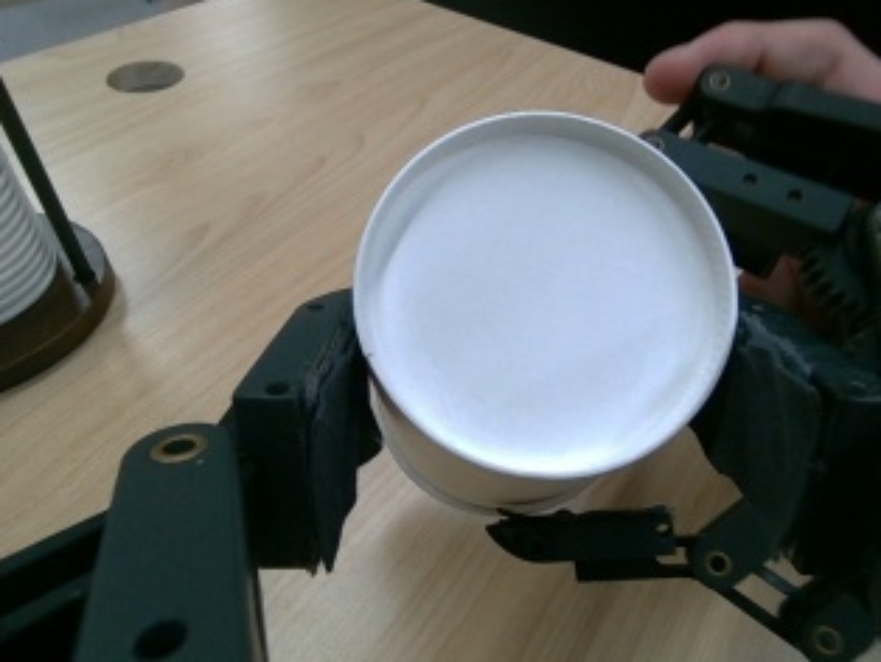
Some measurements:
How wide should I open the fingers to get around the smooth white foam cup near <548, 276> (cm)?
5.5
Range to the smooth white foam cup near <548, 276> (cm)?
9.1
